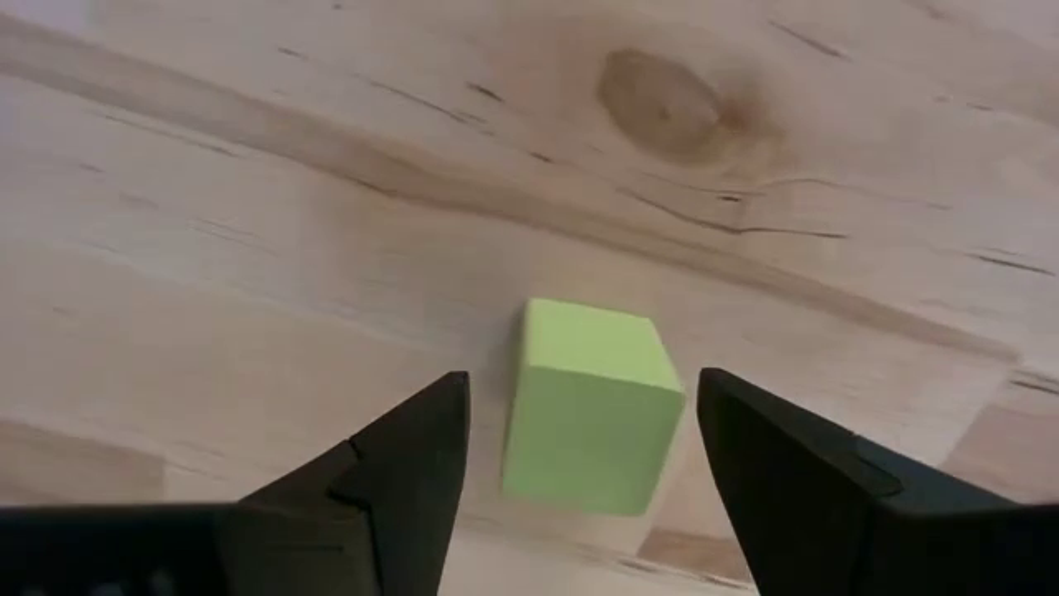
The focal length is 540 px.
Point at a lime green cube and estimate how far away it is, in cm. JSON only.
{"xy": [591, 403], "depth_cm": 9.3}
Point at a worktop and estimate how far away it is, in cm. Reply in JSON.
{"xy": [249, 216], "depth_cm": 11.5}
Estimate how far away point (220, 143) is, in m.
0.110
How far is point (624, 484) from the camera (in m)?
0.100
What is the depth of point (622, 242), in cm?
11.7
